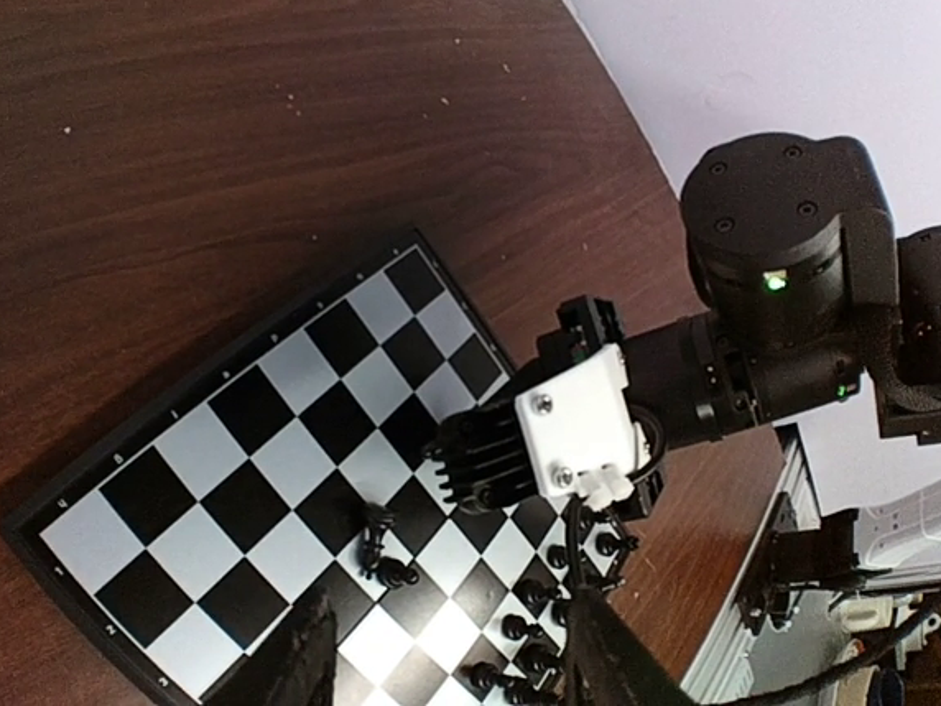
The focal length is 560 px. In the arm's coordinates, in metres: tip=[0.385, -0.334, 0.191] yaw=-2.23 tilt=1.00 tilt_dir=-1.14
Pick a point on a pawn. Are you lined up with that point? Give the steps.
Pawn: pixel (515, 627)
Where the gripper would land if lowered vertically: (233, 569)
Error right in the image ≈ 0.162 m
Error up in the image ≈ -0.031 m
Image right, in the arm's axes = (cos(yaw), sin(yaw)) = (cos(-2.23), sin(-2.23)) = (-0.612, -0.790)
Image up, in the arm's axes = (-sin(yaw), cos(yaw)) = (0.790, -0.612)
Move = error right * image right + error up * image up = 0.162 * (-0.612, -0.790) + (-0.031) * (0.790, -0.612) = (-0.124, -0.109) m
Target = tip + move = (0.385, -0.334) + (-0.124, -0.109) = (0.261, -0.443) m
Distance to move = sqrt((-0.124)^2 + (-0.109)^2) = 0.165 m
Lined up (within 0.02 m)? 0.165 >= 0.02, so no
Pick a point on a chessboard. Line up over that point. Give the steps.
Chessboard: pixel (178, 540)
Where the gripper would land if lowered vertically: (233, 569)
Error right in the image ≈ -0.026 m
Error up in the image ≈ 0.010 m
Image right, in the arm's axes = (cos(yaw), sin(yaw)) = (cos(-2.23), sin(-2.23)) = (-0.612, -0.790)
Image up, in the arm's axes = (-sin(yaw), cos(yaw)) = (0.790, -0.612)
Move = error right * image right + error up * image up = -0.026 * (-0.612, -0.790) + 0.010 * (0.790, -0.612) = (0.024, 0.014) m
Target = tip + move = (0.385, -0.334) + (0.024, 0.014) = (0.409, -0.320) m
Distance to move = sqrt(0.024^2 + 0.014^2) = 0.028 m
Lined up already (within 0.02 m)? 0.028 >= 0.02, so no
